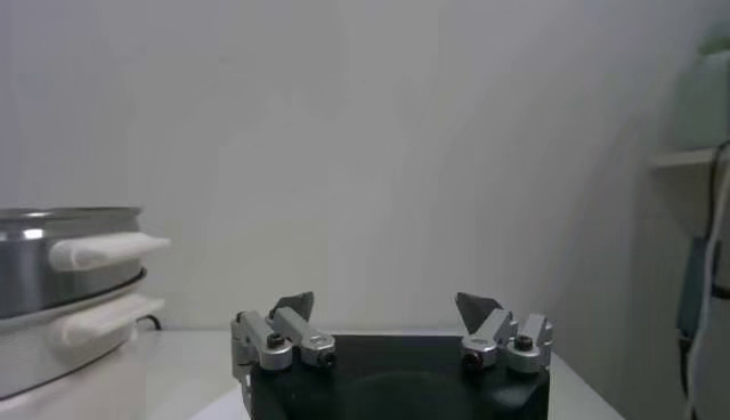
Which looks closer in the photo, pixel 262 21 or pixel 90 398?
pixel 90 398

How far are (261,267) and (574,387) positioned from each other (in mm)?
490

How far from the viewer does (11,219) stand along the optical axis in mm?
268

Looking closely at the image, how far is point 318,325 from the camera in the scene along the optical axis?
65.3 cm

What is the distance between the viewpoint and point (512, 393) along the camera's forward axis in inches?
5.11

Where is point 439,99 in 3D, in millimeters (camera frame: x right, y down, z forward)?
(118, -188, 627)

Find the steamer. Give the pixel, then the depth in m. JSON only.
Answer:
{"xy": [63, 296], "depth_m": 0.290}

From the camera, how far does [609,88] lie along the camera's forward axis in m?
0.63

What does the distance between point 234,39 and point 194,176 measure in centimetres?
24.0

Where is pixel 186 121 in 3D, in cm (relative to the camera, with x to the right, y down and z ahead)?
(-31.0, -15.3, 63.1)

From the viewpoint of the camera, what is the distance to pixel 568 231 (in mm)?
644

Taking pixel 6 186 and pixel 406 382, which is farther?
pixel 6 186

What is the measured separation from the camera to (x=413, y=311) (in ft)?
2.14

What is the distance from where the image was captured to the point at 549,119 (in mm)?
629

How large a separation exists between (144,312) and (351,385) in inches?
11.04

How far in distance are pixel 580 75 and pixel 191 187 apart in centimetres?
68.6

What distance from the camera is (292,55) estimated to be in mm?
623
